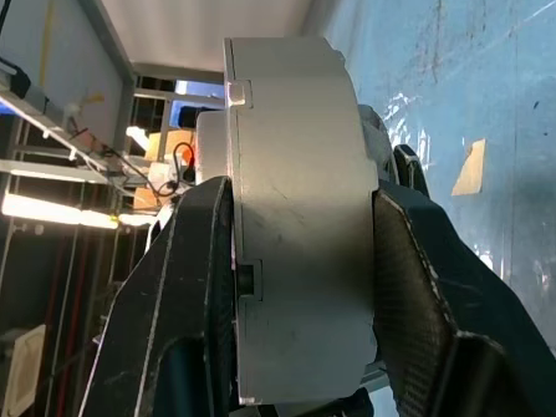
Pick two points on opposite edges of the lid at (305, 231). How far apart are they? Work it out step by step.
True span ~ 7.6 cm
Opposite edges: (295, 38), (315, 400)
Span in the image = sqrt((315 - 295)**2 + (400 - 38)**2) = 363 px
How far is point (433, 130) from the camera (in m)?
0.294
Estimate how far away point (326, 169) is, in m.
0.088
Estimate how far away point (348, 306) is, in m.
0.087
